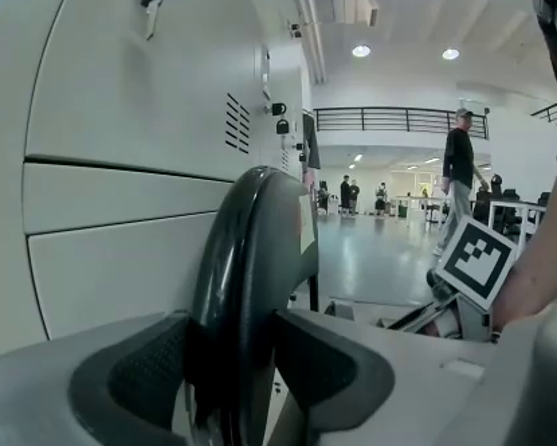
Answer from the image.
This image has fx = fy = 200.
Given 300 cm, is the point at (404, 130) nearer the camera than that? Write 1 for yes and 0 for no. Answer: 0
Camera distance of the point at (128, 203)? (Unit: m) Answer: 0.089 m
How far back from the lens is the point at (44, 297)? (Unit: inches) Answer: 1.8 in
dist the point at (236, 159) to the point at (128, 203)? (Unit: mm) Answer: 153 mm
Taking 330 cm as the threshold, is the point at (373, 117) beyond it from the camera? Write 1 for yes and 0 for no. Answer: 1
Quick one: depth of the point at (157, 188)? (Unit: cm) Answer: 10.9 cm
